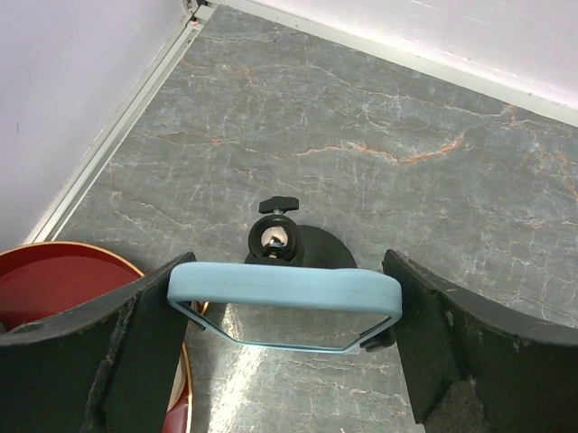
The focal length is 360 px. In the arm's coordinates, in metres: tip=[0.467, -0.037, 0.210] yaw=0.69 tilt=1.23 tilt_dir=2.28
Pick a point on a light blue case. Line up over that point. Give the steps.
Light blue case: at (359, 290)
Spot straight below the gripper: (305, 308)
Gap right in the picture ≈ 0.023 m
Gap up in the picture ≈ -0.018 m (measured parallel to the ground, though from here the point appears above the landing spot)
Picture right, in the arm's axes = (cos(yaw), sin(yaw)) = (cos(0.69), sin(0.69)) = (0.771, 0.637)
Picture up, in the arm's axes = (-sin(yaw), cos(yaw)) = (-0.637, 0.771)
Move = gap right × picture right + gap up × picture up = 0.023 × (0.771, 0.637) + (-0.018) × (-0.637, 0.771) = (0.029, 0.001) m
Target = tip + move = (0.467, -0.037) + (0.029, 0.001) = (0.496, -0.036) m
Distance to move = √(0.029² + 0.001²) = 0.029 m
Lined up before the move (within 0.02 m)? 0.029 ≥ 0.02, so no
